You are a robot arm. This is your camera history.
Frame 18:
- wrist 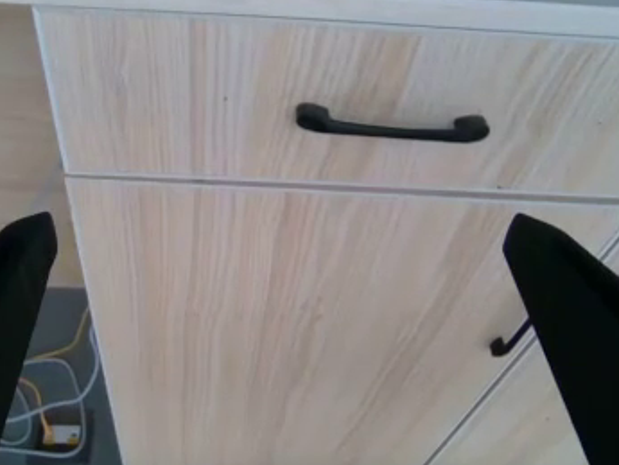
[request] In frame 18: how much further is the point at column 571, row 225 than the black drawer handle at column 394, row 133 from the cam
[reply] 11.3 cm.
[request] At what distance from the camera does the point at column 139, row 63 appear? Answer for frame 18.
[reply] 35.9 cm.
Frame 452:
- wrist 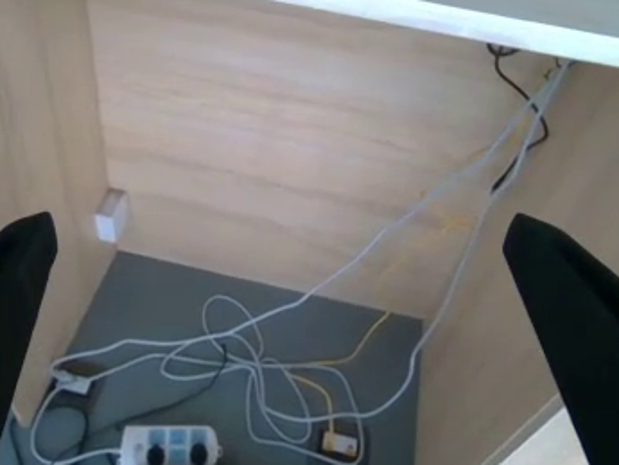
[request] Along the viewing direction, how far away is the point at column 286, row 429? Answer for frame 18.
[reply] 77.9 cm.
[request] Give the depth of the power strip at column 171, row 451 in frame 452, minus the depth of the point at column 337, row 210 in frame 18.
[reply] 61.7 cm.
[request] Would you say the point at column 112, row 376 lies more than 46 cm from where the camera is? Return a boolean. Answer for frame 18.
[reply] True
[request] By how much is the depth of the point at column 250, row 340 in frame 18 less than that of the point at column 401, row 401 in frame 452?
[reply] 65.6 cm.
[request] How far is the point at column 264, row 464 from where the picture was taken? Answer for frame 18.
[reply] 86.6 cm.
